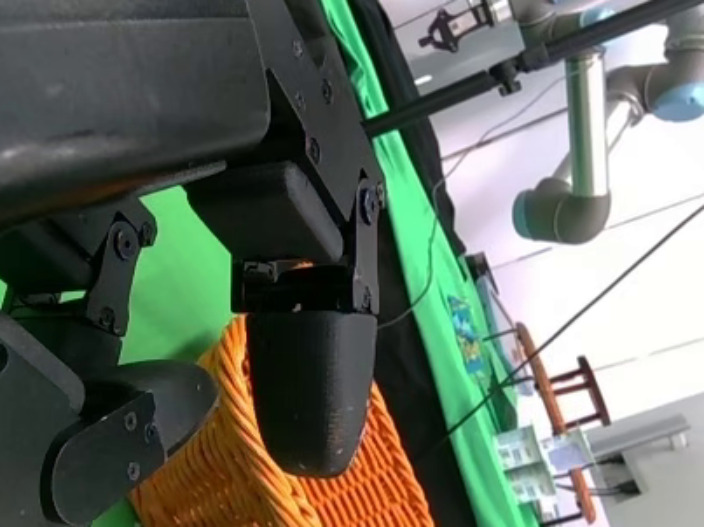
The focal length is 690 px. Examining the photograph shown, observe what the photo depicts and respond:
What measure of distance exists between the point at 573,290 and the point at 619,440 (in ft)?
2.137

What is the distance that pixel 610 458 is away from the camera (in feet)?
4.948

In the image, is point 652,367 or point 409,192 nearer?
point 409,192

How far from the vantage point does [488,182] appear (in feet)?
6.566

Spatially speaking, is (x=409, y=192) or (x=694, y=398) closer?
(x=409, y=192)

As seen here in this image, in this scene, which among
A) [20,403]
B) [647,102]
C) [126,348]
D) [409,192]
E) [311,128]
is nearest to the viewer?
[20,403]

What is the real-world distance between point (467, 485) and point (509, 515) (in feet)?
0.246

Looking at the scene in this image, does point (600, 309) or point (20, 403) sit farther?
point (600, 309)

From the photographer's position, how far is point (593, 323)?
2.033 m

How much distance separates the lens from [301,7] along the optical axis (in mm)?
851

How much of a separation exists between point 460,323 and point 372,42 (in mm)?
488

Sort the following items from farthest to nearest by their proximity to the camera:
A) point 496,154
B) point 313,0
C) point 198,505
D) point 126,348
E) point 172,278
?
point 496,154
point 313,0
point 172,278
point 126,348
point 198,505

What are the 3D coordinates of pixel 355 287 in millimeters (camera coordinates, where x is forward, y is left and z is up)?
(149, 0, -5)

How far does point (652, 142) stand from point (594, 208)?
1.869 ft

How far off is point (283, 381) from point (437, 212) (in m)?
1.076

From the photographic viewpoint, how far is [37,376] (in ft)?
0.242

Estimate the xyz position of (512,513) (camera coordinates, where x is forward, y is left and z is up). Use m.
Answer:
(0.925, -0.218, -0.341)

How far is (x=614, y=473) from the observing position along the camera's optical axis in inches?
57.52

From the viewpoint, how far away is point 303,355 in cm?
14.7

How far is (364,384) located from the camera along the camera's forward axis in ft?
0.511

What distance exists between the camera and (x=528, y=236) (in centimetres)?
160.4

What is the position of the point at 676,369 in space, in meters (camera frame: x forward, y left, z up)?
(1.996, -0.915, -0.302)

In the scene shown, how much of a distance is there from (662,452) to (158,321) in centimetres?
136.5
